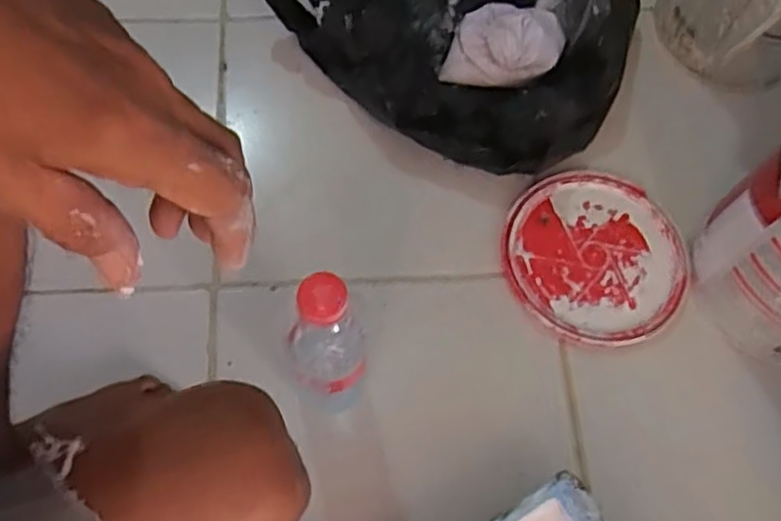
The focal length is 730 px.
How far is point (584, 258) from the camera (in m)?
0.694
